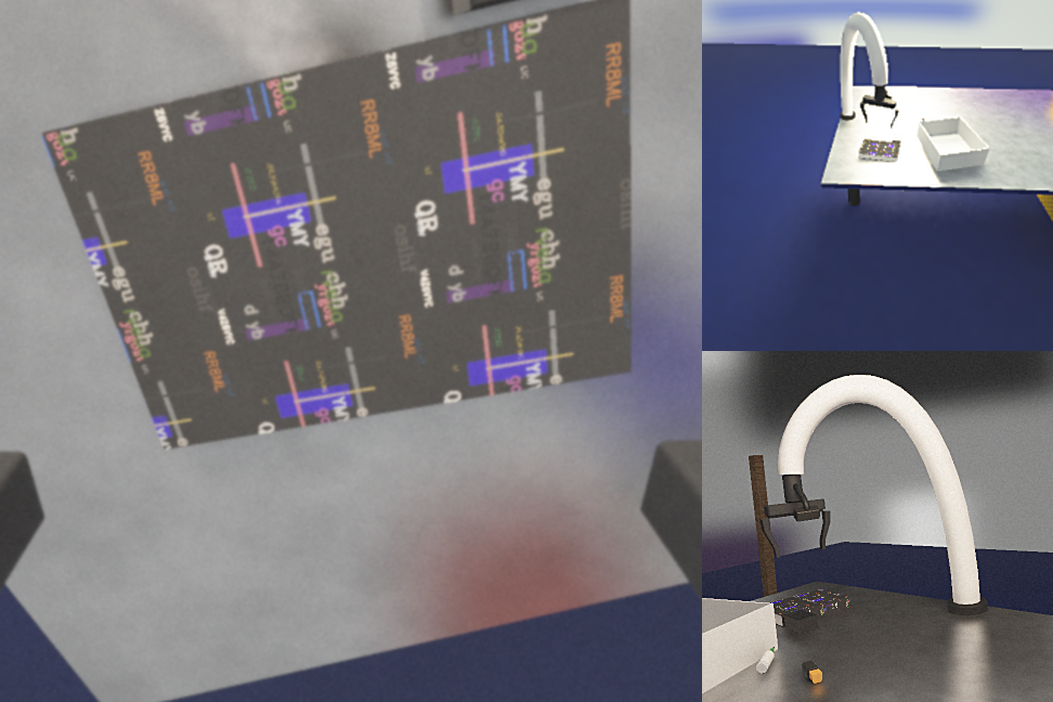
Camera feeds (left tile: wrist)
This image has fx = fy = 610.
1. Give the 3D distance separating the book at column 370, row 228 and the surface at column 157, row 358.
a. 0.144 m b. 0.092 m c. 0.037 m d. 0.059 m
b.
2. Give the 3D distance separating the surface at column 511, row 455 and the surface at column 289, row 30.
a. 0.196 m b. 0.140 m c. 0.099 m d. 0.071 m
a.
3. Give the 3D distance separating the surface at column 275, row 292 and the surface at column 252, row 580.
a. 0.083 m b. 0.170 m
b.
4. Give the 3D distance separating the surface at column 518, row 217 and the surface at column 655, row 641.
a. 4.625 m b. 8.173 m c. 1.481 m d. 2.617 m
c.
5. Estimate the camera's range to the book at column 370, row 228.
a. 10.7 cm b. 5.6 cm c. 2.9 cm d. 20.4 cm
d.
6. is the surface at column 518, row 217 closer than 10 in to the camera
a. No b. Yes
b.
